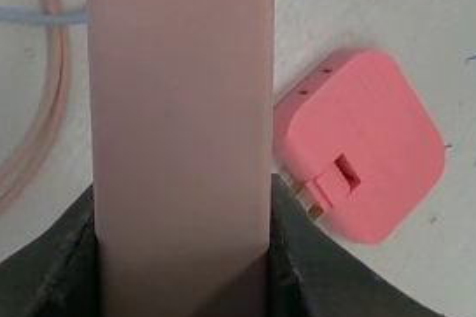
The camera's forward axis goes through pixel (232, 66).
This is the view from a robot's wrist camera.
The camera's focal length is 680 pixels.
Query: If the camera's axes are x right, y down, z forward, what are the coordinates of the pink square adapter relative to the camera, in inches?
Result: (1.8, 1.1, 9.9)
